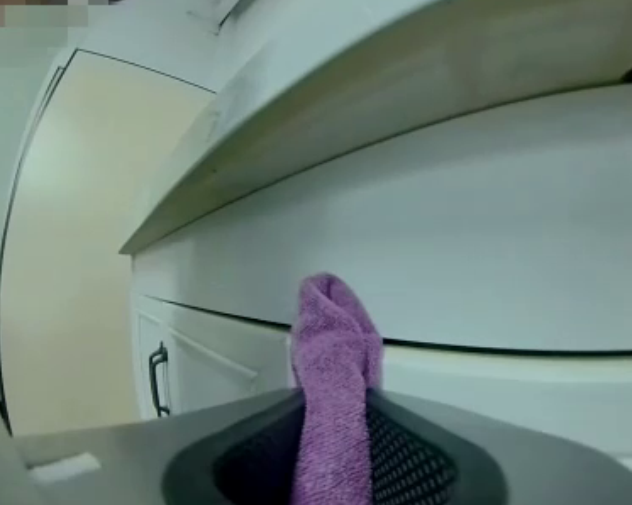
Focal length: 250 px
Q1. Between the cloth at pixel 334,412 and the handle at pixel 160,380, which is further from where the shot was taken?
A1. the handle

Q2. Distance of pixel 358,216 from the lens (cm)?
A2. 11.6 cm

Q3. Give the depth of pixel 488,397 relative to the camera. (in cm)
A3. 6.8 cm

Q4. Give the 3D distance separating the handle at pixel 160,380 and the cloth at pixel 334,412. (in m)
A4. 0.414 m

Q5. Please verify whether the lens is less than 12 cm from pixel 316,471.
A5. yes

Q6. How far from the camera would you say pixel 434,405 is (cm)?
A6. 7.9 cm

